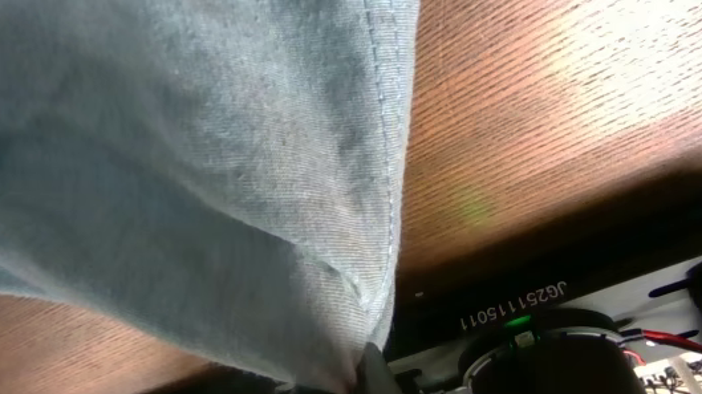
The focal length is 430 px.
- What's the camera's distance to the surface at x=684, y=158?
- It's 157 millimetres away.
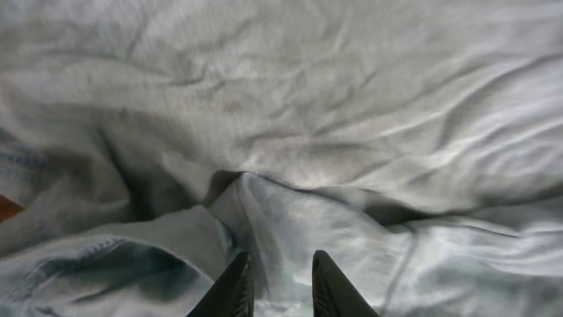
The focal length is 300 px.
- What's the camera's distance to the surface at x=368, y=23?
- It's 114 millimetres away.
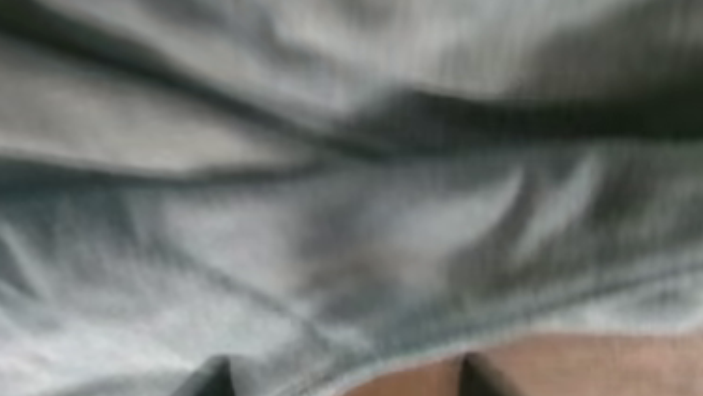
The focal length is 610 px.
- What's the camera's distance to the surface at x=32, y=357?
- It's 114 millimetres away.
